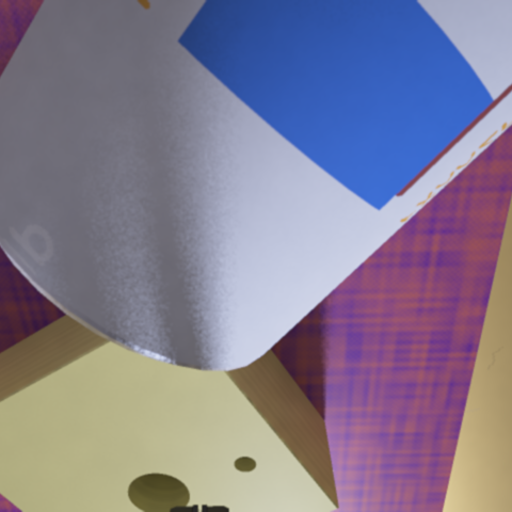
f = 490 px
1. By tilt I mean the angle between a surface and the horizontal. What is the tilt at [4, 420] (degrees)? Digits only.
0
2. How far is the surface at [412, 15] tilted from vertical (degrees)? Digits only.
82
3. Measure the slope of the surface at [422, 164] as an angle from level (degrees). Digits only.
37
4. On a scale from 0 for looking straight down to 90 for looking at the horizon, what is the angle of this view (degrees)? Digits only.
27
